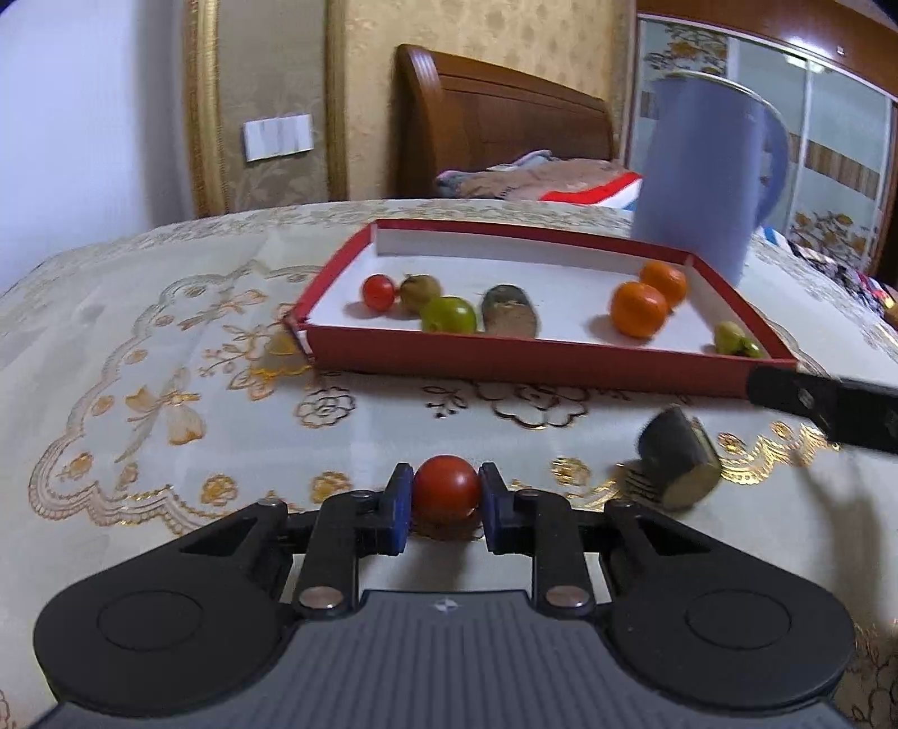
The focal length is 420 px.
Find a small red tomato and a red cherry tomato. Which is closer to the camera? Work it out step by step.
Small red tomato: at (377, 291), depth: about 28.2 cm
Red cherry tomato: at (445, 487), depth: about 13.5 cm
Comparison: 13.5 < 28.2
Closer to the camera: red cherry tomato
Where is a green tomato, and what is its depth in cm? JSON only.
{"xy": [449, 314], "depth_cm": 24.1}
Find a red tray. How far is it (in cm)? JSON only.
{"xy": [504, 364], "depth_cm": 22.4}
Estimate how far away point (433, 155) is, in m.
1.084
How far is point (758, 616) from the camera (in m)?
0.044
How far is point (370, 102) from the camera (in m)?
0.981
